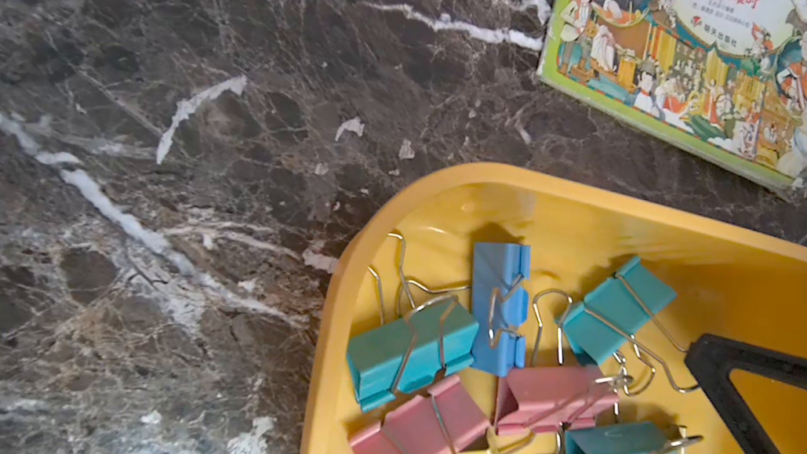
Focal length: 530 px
is the teal binder clip at [603, 321] over 10 mm wide
Reply YES or NO.
YES
Give the true size of the teal binder clip at [603, 321] along its longest axis. Tell me briefly.
Best guess, 49 mm.
What's the depth of the teal binder clip at [603, 321] in this frame? Answer in a sentence.
It's about 236 mm away.
